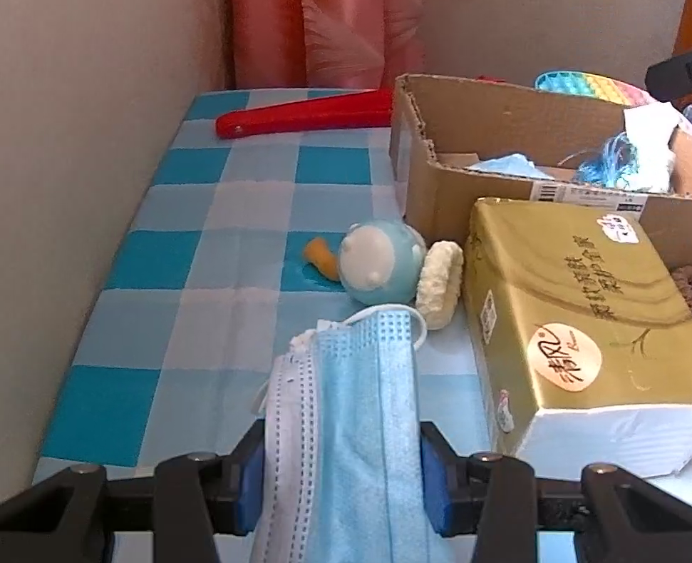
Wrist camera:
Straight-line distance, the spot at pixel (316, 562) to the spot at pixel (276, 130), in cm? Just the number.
38.5
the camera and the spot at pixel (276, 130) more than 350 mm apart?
Yes
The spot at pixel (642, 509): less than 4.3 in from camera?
Yes
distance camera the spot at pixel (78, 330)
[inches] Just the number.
10.6
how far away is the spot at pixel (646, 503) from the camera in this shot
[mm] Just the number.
76
